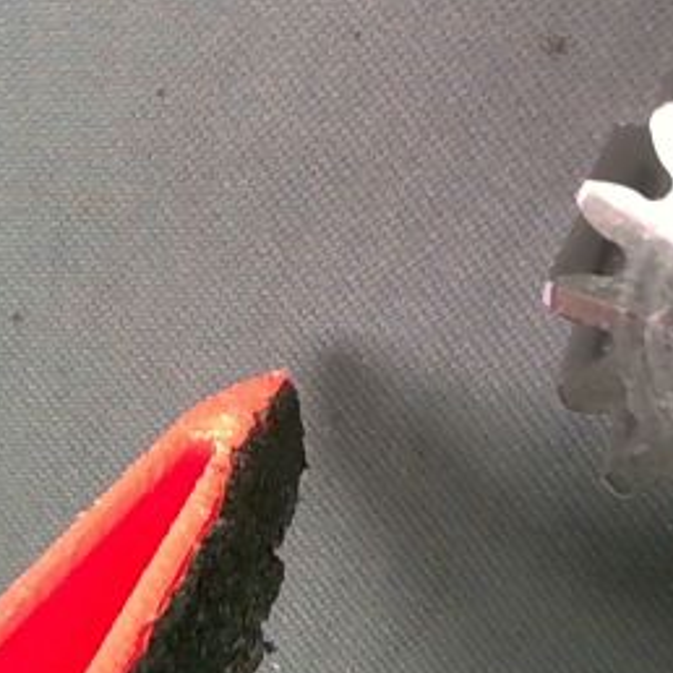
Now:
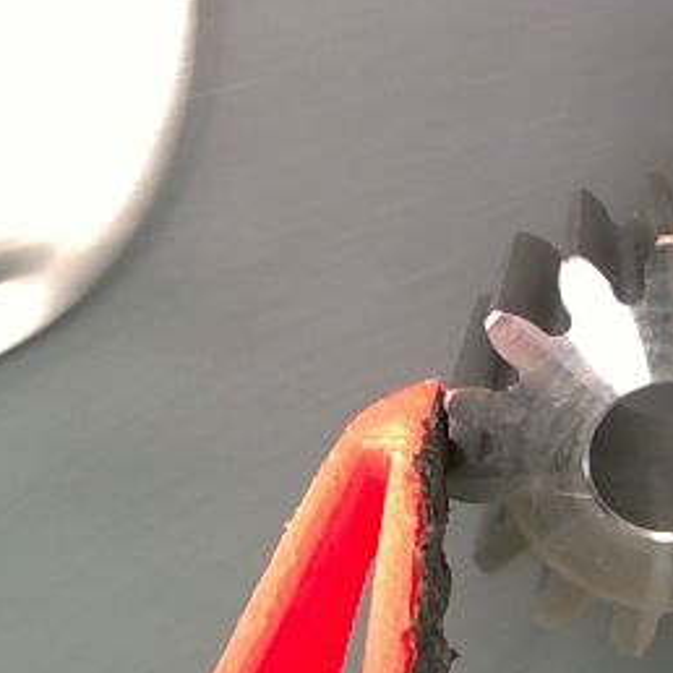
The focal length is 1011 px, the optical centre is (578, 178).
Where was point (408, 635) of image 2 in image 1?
on the gripper
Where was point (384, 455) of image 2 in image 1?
on the gripper
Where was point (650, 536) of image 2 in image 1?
moved
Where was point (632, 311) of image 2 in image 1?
moved
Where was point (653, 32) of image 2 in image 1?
[464, 449]
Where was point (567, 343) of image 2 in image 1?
moved
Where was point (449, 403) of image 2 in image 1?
on the gripper
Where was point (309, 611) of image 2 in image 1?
on the gripper
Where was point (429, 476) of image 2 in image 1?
on the gripper
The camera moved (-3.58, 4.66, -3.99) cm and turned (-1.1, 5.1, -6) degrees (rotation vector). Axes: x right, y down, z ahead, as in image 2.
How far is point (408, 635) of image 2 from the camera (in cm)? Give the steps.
In image 1: it moves with the camera, so can't triangulate
Estimated depth ≈ 6.6 cm
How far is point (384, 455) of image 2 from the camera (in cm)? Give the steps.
In image 1: it moves with the camera, so can't triangulate
Estimated depth ≈ 8.3 cm
